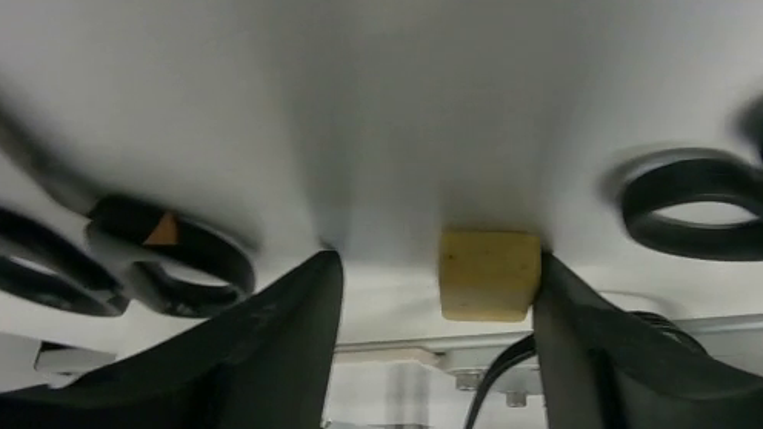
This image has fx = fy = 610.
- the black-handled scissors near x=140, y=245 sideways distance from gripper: left by 57 millimeters
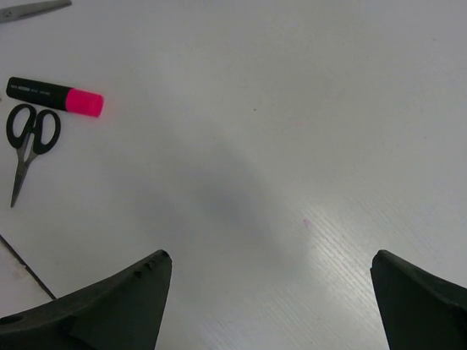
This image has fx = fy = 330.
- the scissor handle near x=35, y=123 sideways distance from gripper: left by 266 millimeters
